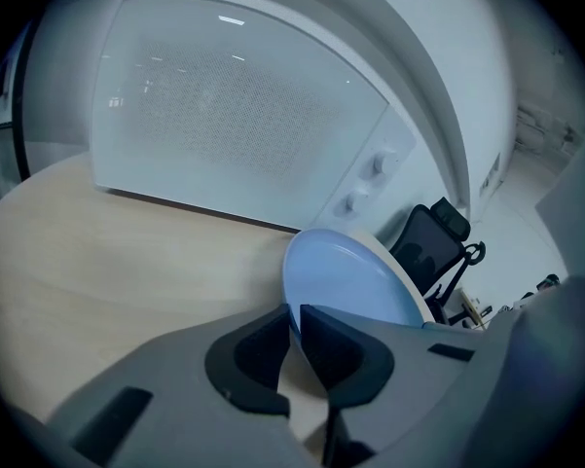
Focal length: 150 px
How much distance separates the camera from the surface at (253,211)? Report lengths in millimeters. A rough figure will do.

208 millimeters.

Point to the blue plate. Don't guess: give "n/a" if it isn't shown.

(348,277)

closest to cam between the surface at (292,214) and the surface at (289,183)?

The surface at (289,183).

